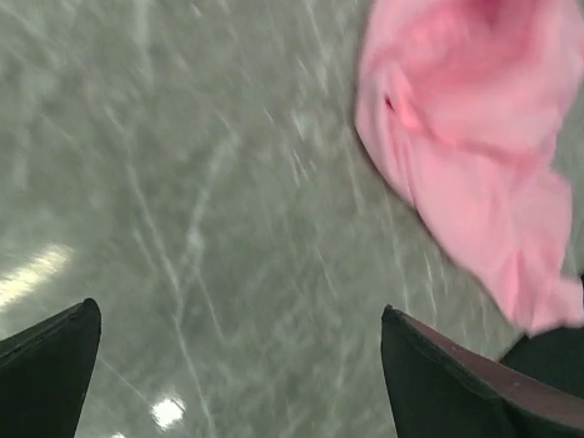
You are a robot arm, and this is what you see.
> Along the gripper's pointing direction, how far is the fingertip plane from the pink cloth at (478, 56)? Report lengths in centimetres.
Around 37.2 cm forward.
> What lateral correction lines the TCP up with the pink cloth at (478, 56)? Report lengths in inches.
That's 8.4 in to the right.
